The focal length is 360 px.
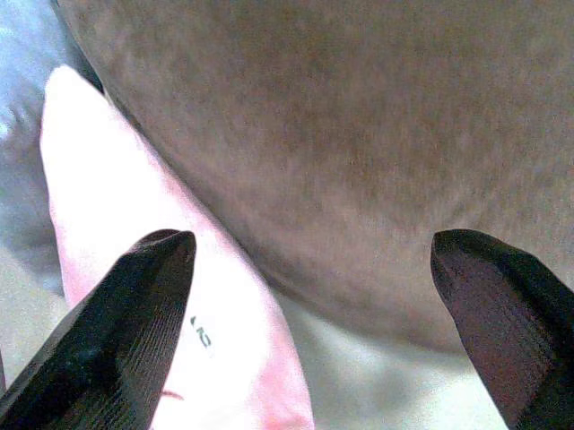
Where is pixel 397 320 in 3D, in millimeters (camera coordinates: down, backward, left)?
(65, -218, -66)

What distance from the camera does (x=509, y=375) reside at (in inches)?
2.83

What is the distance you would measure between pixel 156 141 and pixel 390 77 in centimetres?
14.6

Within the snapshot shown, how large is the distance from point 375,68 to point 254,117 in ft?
0.238

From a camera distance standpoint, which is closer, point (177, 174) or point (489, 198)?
point (489, 198)

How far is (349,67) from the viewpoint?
0.665ft

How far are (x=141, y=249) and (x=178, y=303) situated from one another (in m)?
0.017

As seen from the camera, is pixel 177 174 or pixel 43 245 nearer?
pixel 177 174

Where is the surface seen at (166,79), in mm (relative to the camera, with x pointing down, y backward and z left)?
(-83, -226, 75)

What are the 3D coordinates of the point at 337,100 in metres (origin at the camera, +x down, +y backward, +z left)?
(-0.061, -0.198, -0.028)

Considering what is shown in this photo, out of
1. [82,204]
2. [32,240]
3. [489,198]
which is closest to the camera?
[489,198]

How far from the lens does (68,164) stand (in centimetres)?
23.0

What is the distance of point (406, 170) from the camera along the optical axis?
0.610ft

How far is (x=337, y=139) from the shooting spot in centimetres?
19.4

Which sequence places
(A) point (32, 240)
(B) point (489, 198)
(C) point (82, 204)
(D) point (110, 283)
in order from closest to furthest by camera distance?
(D) point (110, 283) < (B) point (489, 198) < (C) point (82, 204) < (A) point (32, 240)

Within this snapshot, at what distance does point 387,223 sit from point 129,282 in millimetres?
142

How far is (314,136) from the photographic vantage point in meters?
0.196

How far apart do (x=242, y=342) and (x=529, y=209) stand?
160 mm

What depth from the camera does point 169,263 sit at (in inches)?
3.19

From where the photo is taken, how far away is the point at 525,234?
0.584 feet

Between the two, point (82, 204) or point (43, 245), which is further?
point (43, 245)

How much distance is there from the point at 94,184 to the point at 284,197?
0.395ft

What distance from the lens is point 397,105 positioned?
0.637ft
